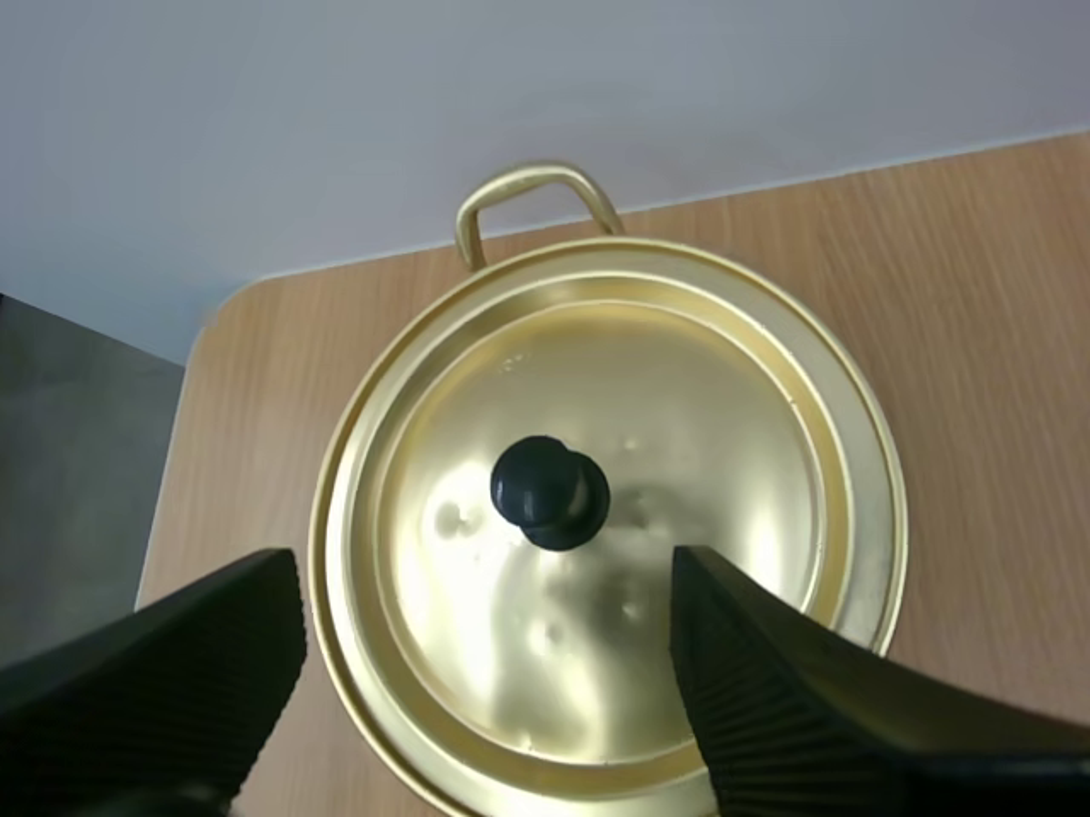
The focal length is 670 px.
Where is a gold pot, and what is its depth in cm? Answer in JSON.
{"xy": [877, 513], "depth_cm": 16.1}
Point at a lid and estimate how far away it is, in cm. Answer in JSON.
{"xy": [699, 494], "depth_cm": 17.7}
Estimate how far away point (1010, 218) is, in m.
0.242
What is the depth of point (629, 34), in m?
0.211
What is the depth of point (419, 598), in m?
0.196
